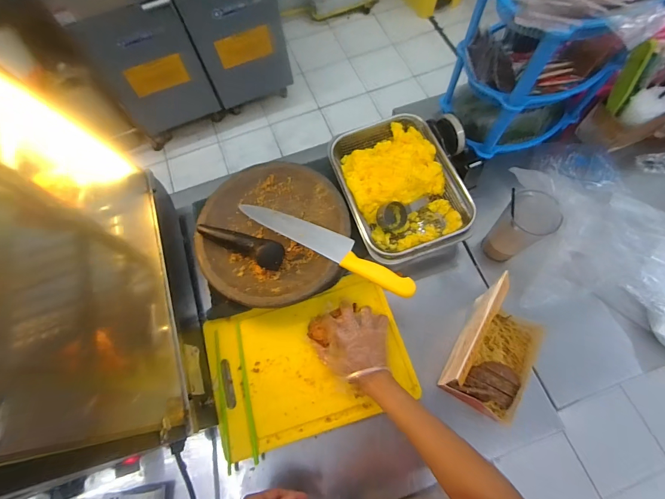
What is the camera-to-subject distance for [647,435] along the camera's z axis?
1193 mm

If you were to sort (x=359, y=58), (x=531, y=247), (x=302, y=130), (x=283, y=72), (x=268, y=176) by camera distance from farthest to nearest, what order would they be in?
(x=359, y=58), (x=302, y=130), (x=283, y=72), (x=268, y=176), (x=531, y=247)

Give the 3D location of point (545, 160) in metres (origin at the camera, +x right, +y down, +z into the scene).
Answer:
(0.469, -0.195, 0.745)

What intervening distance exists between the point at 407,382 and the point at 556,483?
43.67 inches

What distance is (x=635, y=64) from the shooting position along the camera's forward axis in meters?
0.601

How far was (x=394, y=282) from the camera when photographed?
574 mm

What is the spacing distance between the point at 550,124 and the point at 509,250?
372mm

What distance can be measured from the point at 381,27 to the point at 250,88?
1.181m

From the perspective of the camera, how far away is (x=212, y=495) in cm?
55.5

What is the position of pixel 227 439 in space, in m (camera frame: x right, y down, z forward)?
(-0.177, 0.320, 0.571)

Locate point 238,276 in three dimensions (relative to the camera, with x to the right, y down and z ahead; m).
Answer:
(-0.175, 0.049, 0.629)

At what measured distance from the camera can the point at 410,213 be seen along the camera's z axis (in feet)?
2.245

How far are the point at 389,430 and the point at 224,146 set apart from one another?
1791mm

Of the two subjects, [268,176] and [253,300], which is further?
[268,176]

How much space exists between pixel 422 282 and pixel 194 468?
527 mm

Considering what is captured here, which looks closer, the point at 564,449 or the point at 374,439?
the point at 374,439

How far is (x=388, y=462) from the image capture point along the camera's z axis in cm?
55.3

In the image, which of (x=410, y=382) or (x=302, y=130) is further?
(x=302, y=130)

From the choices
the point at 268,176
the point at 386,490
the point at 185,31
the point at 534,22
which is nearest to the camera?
the point at 534,22

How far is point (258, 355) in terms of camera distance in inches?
24.26

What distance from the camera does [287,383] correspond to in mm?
597

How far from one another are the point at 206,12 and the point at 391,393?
1.579 metres

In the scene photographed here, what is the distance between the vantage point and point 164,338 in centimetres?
51.6
